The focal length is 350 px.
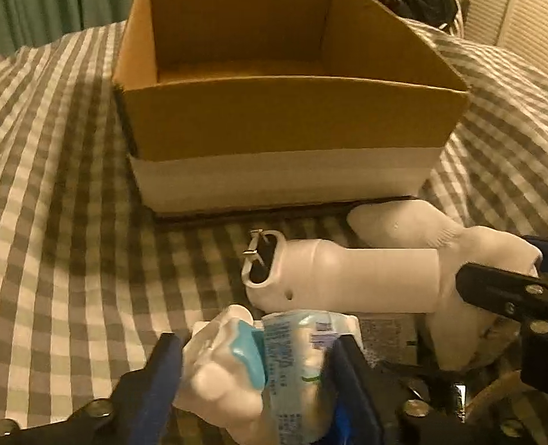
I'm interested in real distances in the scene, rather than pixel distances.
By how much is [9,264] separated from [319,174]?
0.581 feet

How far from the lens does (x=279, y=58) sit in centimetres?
34.5

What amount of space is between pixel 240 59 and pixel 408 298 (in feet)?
0.970

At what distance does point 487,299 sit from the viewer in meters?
0.113

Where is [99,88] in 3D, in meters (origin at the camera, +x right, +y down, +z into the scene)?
(-0.165, -0.134, 0.287)

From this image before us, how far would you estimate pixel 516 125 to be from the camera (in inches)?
8.75

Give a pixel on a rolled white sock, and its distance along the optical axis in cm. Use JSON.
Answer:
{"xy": [478, 252], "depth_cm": 13.7}

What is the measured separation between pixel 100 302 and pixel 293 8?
31.2cm

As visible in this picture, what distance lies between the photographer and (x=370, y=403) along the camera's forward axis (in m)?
0.076

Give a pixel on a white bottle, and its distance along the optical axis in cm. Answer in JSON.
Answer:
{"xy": [349, 277], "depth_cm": 16.1}

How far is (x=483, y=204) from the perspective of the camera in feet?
0.707

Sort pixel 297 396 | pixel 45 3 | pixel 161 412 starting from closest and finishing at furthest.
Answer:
pixel 161 412
pixel 297 396
pixel 45 3

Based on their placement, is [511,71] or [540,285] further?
[511,71]

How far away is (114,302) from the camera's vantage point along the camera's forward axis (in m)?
0.165

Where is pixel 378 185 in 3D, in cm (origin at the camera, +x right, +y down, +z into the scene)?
(6.7, -2.4, 21.5)

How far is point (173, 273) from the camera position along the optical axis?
182 mm

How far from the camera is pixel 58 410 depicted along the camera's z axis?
10.4cm

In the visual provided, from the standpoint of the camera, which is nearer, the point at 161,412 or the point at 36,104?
the point at 161,412

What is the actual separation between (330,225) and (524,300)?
0.456ft
